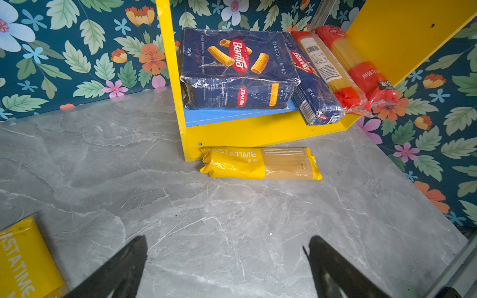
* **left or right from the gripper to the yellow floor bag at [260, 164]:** right
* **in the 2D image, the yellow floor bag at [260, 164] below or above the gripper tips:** above
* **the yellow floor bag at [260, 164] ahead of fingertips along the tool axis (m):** 0.28
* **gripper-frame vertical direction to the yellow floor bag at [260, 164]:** down
